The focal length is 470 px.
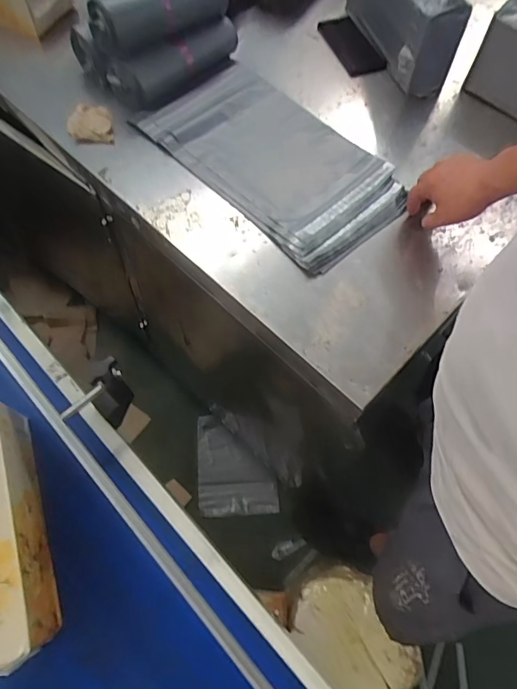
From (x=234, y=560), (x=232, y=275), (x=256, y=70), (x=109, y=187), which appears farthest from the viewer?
(x=234, y=560)

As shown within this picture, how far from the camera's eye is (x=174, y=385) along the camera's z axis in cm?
151.5

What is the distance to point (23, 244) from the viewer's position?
1.466m

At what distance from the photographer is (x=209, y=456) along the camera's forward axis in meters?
1.408

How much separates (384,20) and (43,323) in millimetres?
1289

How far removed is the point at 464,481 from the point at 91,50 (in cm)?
90.9

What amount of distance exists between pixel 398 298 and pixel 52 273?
48.55 inches

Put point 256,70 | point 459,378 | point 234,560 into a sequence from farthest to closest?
point 234,560
point 256,70
point 459,378

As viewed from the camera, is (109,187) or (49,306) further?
(49,306)

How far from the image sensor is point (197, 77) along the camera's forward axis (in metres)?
0.869

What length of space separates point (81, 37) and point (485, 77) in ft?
2.386

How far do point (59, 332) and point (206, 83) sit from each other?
38.30 inches

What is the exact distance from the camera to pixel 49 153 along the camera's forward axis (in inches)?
34.71

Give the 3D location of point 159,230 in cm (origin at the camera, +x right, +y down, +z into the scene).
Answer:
(-15.2, -17.5, 72.0)

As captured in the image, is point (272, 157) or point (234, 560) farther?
point (234, 560)

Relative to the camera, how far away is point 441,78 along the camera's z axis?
0.871 m

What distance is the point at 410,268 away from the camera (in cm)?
70.1

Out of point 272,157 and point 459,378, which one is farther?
point 272,157

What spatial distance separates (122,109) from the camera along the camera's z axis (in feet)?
3.018

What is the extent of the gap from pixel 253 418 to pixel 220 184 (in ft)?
2.007

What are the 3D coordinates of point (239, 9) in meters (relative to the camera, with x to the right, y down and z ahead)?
(-0.041, -0.709, 0.988)

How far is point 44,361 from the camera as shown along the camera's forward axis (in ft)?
2.532

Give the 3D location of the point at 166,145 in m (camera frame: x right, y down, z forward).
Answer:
(-0.157, -0.337, 0.794)
